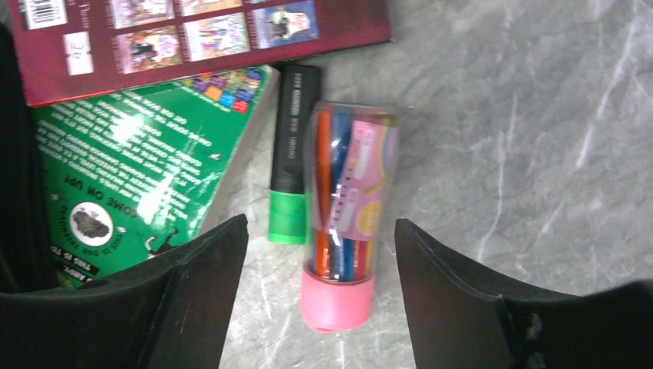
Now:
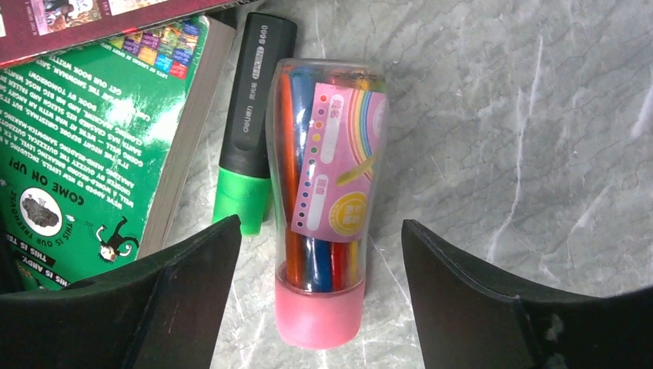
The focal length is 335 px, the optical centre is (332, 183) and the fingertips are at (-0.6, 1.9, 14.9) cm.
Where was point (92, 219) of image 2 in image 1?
[143, 230]
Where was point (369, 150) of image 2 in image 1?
[387, 170]
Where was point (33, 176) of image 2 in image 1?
[88, 191]
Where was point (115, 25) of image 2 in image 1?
[193, 69]
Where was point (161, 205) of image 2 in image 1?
[210, 218]
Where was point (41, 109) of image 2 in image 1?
[106, 133]
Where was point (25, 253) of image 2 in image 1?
[68, 262]
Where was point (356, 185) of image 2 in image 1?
[377, 196]
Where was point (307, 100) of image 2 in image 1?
[342, 132]
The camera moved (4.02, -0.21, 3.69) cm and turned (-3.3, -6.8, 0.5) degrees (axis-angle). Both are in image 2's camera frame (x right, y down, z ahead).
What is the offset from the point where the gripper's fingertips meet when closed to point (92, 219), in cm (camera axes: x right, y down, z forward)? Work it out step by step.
Match in image 1: (143, 230)
Lens distortion: small
Corrected for the turn = (143, 230) rotated by (3.3, 6.8, -0.5) degrees = (194, 210)
Disparity in x = 194 - 92 = 102 px
Pixels from centre = 194 - 332 = -138 px
Depth = (focal length · move right - pixels from centre · move ahead) / disparity = (335 · 4.02 - (-138) · 3.69) / 102 = (1346.7 - (-509.22)) / 102 = 1855.92 / 102 = 18.2 cm
Right of the camera ≈ -13.2 cm
Down from the camera ≈ 2.0 cm
From the fingertips = (right, down, depth) - fingertips = (-13.2, 2.0, 18.2) - (-0.6, 1.9, 14.9) = (-12.6, 0.1, 3.3) cm
Between the fingers? no
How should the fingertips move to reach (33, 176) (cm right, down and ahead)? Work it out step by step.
Match in image 1: (88, 191)
Lens distortion: small
Corrected for the turn = (88, 191) rotated by (3.3, 6.8, -0.5) degrees = (144, 174)
Disparity in x = 144 - 33 = 111 px
Pixels from centre = 144 - 332 = -188 px
Depth = (focal length · move right - pixels from centre · move ahead) / disparity = (335 · 4.02 - (-188) · 3.69) / 111 = (1346.7 - (-693.72)) / 111 = 2040.42 / 111 = 18.4 cm
Right of the camera ≈ -16.7 cm
Down from the camera ≈ -0.4 cm
From the fingertips = (right, down, depth) - fingertips = (-16.7, -0.4, 18.4) - (-0.6, 1.9, 14.9) = (-16.1, -2.3, 3.5) cm
Between the fingers? no
